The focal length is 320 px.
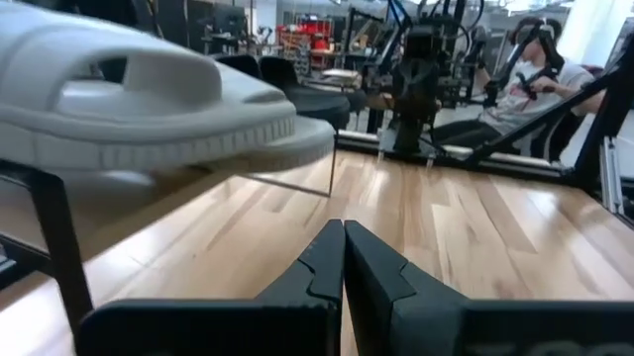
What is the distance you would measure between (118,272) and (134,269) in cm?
1.5

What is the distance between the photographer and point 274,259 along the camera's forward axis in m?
0.378

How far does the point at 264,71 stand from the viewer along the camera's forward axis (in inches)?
15.77

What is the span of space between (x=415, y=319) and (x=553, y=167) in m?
0.852

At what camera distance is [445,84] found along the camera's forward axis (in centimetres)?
56.1

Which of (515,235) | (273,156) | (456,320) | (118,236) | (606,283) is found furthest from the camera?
(515,235)

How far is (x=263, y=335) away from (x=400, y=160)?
2.400ft

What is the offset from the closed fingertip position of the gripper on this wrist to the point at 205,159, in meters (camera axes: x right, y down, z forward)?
(-0.053, -0.027, 0.012)

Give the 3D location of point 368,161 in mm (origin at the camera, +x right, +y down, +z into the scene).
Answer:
(109, -44, 720)

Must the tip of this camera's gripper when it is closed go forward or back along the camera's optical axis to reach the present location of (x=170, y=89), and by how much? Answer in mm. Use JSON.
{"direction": "forward", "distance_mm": 43}

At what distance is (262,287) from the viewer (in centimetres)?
33.3

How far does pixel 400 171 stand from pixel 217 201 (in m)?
0.380

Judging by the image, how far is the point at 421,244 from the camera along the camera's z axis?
43.0cm

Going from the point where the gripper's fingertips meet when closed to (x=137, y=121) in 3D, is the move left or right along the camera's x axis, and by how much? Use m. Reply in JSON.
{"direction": "left", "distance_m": 0.074}

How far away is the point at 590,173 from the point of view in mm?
646

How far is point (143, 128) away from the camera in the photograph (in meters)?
0.112

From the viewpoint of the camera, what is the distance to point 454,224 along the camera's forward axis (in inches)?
19.22

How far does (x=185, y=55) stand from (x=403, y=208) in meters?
0.434

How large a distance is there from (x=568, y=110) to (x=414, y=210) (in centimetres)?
39.9

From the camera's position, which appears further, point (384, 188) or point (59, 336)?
point (384, 188)

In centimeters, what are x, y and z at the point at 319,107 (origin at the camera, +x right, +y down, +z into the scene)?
(0.0, -7.1, 30.7)

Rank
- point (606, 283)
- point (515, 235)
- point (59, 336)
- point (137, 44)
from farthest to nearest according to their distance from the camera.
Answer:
point (515, 235)
point (606, 283)
point (59, 336)
point (137, 44)

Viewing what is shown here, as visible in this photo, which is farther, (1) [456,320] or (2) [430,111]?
(2) [430,111]

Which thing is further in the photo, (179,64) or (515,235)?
(515,235)

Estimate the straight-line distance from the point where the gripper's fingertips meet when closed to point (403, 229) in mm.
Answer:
372

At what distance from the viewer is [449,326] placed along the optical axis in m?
0.037

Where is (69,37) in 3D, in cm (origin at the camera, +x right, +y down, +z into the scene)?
(-9.7, -5.6, 12.4)
